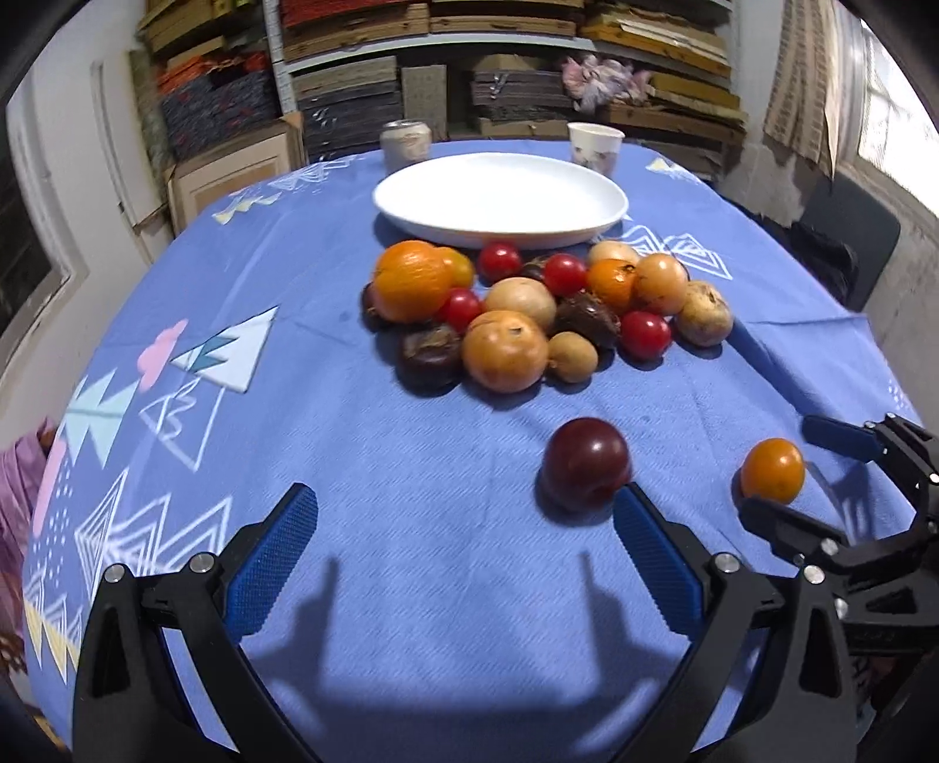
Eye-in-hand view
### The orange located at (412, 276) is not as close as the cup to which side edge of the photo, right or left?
right

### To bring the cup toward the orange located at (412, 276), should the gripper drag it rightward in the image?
no

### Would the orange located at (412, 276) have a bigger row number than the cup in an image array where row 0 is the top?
yes

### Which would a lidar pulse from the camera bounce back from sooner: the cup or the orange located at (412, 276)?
the orange

